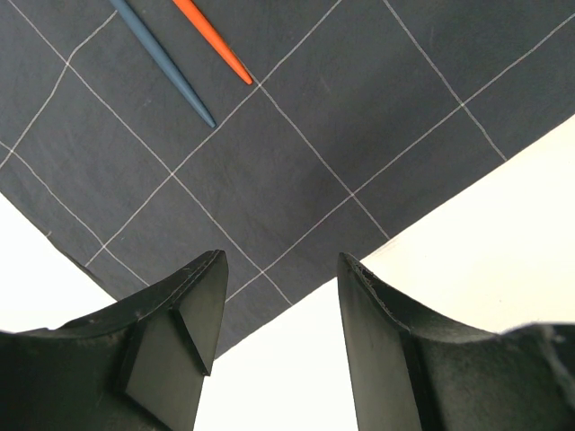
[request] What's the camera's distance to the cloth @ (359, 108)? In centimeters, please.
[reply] 22.1 cm
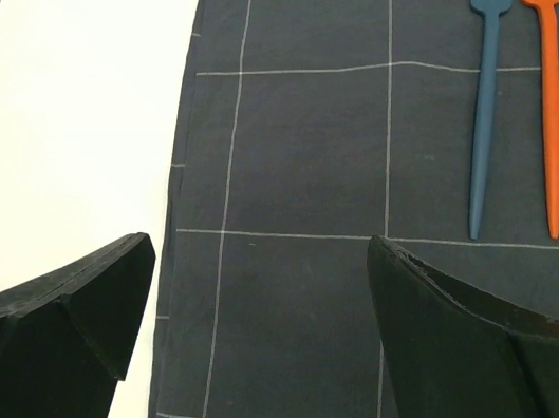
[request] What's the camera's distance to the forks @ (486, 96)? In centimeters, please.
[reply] 22.3 cm
